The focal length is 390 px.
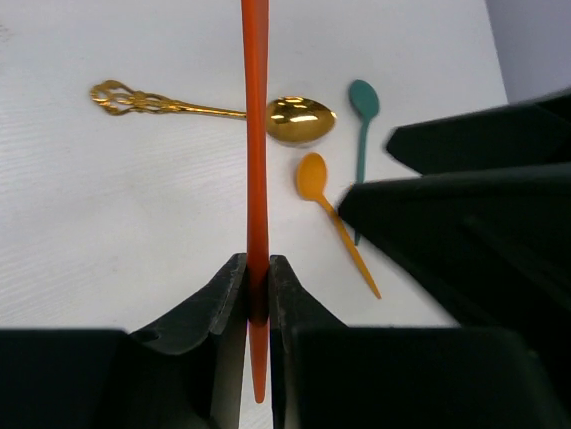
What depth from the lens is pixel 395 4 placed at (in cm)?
46.1

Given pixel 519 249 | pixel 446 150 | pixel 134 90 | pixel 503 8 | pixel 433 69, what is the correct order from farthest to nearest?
pixel 503 8 > pixel 433 69 > pixel 134 90 > pixel 446 150 > pixel 519 249

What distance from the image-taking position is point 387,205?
0.112 meters

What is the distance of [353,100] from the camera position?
40.0 cm

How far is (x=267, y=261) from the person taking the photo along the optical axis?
11.7 centimetres

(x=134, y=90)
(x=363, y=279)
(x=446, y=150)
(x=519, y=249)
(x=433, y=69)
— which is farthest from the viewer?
(x=433, y=69)

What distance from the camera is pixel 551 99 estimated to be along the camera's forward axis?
0.524 ft

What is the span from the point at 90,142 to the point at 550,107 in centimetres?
26.8

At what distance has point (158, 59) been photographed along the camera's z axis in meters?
0.301

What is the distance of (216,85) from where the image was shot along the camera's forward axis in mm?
327

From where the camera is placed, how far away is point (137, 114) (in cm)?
28.9

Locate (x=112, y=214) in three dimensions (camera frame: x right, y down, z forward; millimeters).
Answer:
(-124, 0, 275)

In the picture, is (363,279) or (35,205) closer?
(35,205)

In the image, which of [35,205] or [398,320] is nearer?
[35,205]

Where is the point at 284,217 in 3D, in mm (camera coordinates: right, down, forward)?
(-1, 3, 356)

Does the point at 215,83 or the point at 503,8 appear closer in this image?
the point at 215,83

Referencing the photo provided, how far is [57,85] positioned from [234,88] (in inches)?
5.37

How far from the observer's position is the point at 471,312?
10.8cm

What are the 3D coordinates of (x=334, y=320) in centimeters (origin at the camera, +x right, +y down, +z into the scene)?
(1.1, 2.3, 8.4)

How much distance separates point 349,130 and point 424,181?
0.312m

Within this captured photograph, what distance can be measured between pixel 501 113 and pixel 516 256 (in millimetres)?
93

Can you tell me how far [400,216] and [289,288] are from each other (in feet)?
0.122

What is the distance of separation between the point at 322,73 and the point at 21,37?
255mm
